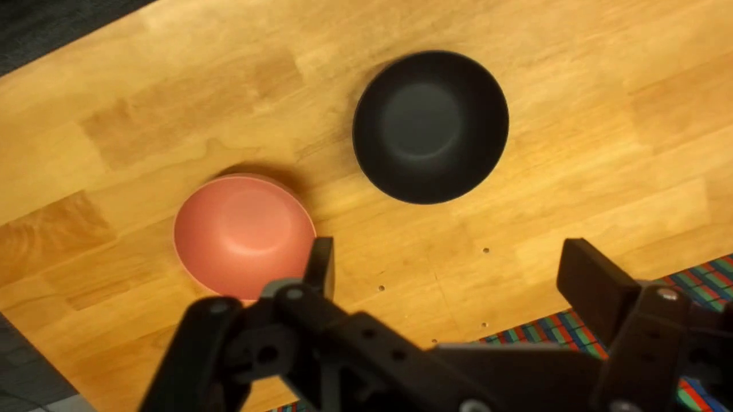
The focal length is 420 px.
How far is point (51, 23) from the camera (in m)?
1.231
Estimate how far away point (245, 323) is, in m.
0.109
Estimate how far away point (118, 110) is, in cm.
50.9
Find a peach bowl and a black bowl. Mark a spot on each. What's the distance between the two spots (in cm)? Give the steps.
Peach bowl: pixel (243, 225), depth ≈ 56.3 cm
Black bowl: pixel (431, 118), depth ≈ 52.4 cm
Difference in the image plane ≈ 28.1 cm
Depth difference = 56.3 - 52.4 = 3.9 cm
Straight-line distance = √(difference in the image plane² + depth difference²) = √(28.1² + 3.9²) = 28.4 cm
